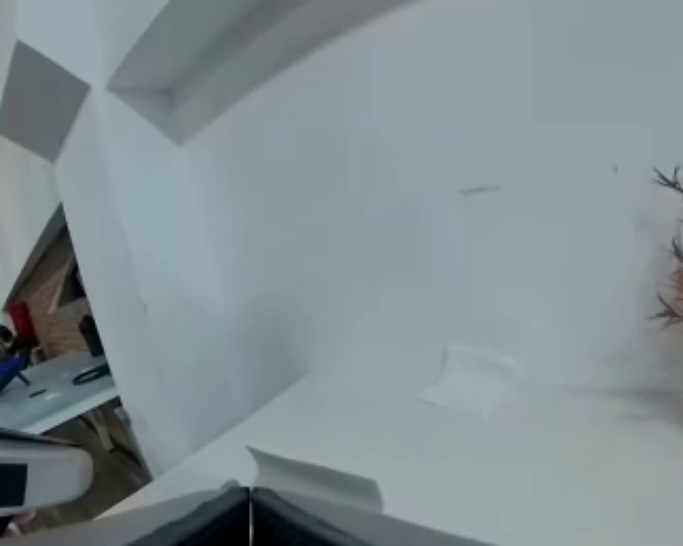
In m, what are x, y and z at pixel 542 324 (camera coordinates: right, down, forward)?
(0.277, 0.061, 0.422)

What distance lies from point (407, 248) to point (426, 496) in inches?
13.26

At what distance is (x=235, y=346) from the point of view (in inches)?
28.47

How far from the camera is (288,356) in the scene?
64.9cm

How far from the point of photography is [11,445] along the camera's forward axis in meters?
0.076

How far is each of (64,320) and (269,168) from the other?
189.1 cm

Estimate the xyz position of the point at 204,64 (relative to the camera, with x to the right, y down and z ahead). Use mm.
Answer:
(-266, -460, 601)

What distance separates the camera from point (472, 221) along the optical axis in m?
0.447

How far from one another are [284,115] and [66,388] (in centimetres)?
108.0

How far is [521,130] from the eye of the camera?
0.397 metres

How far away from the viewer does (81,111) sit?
1.861 ft

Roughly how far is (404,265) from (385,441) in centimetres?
25.7

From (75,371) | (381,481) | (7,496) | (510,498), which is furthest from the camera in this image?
(75,371)

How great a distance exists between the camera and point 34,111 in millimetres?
545

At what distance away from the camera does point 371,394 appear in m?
0.505

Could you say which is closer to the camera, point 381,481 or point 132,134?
point 381,481

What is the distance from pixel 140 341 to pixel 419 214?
620 millimetres

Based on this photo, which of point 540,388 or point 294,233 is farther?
point 294,233

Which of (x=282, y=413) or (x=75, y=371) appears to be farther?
(x=75, y=371)

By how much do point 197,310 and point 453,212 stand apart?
1.789 ft

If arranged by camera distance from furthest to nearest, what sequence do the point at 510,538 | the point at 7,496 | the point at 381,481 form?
the point at 381,481 > the point at 510,538 > the point at 7,496

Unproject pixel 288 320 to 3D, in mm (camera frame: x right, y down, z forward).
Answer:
(-104, 95, 632)

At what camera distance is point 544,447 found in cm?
31.5
